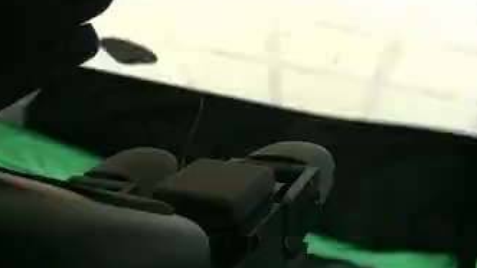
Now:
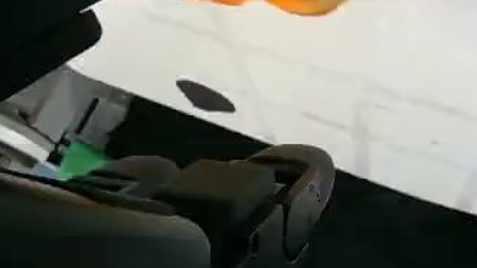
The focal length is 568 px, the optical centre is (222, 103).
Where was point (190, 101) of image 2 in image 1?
[113, 58]
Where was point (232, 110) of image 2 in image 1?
[154, 60]
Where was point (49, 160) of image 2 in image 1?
out of view
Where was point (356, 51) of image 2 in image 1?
out of view
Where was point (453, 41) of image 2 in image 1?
out of view
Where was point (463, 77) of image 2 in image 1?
out of view
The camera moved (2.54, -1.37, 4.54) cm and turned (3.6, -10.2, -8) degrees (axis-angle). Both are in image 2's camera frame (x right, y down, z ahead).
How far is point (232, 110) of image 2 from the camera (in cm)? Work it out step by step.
Same point in image 1: (154, 60)
Lens distortion: small
Corrected for the turn = (154, 60) rotated by (-3.6, 10.2, 8) degrees = (259, 94)
Parallax in x = 259 - 232 = 27 px
Pixels from centre = 259 - 222 = 37 px
Depth = (focal length × move right - pixels from centre × move ahead) / parallax = (568 × 2.54 - 37 × 4.54) / 27 = (1442.72 - 167.98) / 27 = 1274.74 / 27 = 47.2 cm
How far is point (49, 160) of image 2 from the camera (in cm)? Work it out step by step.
Same point in image 1: out of view, so can't triangulate
Depth ≈ 82.3 cm
